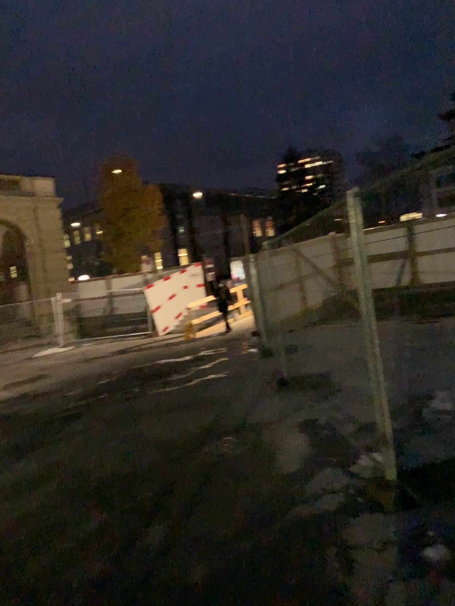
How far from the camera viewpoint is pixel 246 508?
11.1 ft

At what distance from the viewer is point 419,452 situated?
2.81m

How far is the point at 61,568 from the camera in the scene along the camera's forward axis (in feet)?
9.69

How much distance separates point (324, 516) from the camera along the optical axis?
311 centimetres

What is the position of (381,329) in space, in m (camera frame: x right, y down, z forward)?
(0.96, 0.20, 3.12)

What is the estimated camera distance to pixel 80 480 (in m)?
4.33

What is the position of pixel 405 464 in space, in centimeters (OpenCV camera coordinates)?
(110, 103, 310)

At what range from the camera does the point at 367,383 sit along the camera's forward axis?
11.4ft

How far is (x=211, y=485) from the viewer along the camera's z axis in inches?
152

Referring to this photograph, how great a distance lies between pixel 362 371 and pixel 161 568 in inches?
75.1

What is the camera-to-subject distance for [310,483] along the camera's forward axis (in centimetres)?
361

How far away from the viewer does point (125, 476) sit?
4.30 metres

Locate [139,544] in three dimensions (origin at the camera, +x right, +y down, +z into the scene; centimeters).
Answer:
(-53, 152, 308)

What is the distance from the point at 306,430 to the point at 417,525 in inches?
76.0
